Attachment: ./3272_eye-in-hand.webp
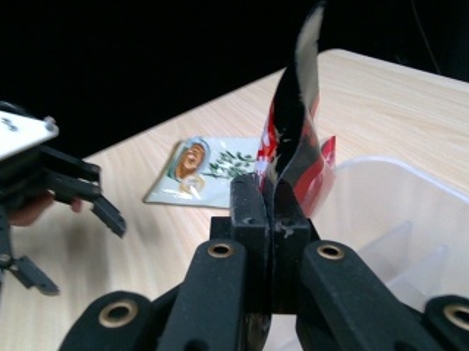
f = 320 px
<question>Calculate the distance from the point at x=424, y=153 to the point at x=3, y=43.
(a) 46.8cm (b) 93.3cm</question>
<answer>(b) 93.3cm</answer>
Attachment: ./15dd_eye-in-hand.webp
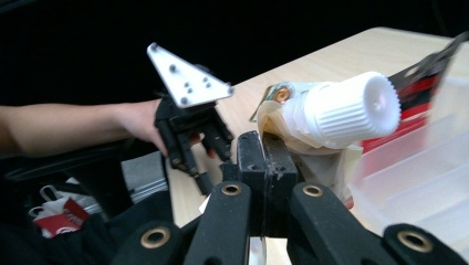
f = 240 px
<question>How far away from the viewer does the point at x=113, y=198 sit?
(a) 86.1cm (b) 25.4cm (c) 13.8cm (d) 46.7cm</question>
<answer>(d) 46.7cm</answer>
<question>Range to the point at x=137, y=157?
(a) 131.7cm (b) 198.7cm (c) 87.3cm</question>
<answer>(a) 131.7cm</answer>
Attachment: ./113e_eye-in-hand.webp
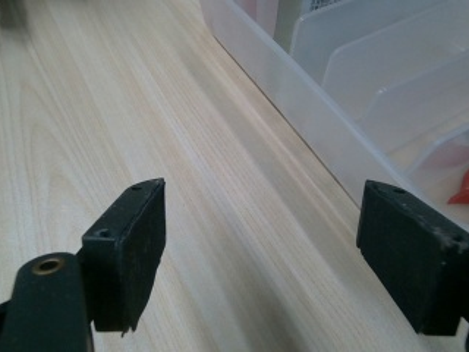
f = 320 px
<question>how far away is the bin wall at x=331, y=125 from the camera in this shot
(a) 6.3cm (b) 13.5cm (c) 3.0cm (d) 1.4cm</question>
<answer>(b) 13.5cm</answer>
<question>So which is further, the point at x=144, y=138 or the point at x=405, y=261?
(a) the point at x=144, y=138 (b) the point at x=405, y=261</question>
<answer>(a) the point at x=144, y=138</answer>
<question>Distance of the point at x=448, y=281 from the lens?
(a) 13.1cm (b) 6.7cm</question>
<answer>(b) 6.7cm</answer>
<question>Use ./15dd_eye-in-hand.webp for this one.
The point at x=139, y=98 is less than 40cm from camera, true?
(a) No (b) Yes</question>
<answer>(a) No</answer>
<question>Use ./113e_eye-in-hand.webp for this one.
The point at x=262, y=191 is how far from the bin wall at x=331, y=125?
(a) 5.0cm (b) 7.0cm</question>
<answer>(a) 5.0cm</answer>
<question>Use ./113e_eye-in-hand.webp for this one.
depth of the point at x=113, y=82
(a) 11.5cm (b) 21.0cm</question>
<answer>(b) 21.0cm</answer>
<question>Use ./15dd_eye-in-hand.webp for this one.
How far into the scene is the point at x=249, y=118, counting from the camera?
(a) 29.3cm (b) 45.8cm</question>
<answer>(b) 45.8cm</answer>
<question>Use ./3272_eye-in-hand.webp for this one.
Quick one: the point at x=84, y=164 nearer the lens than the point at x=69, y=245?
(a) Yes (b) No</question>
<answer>(a) Yes</answer>
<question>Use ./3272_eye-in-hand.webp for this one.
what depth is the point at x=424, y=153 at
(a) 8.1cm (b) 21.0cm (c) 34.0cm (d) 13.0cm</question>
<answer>(c) 34.0cm</answer>
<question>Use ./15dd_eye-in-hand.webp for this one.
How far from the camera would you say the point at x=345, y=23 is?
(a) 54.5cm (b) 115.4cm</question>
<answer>(b) 115.4cm</answer>
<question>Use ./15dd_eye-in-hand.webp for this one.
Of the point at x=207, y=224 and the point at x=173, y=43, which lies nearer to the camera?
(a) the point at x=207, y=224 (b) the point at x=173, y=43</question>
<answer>(a) the point at x=207, y=224</answer>
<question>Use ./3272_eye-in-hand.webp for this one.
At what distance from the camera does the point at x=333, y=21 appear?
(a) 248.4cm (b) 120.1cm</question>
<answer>(b) 120.1cm</answer>
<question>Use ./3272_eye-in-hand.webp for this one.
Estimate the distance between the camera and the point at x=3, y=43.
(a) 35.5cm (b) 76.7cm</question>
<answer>(b) 76.7cm</answer>
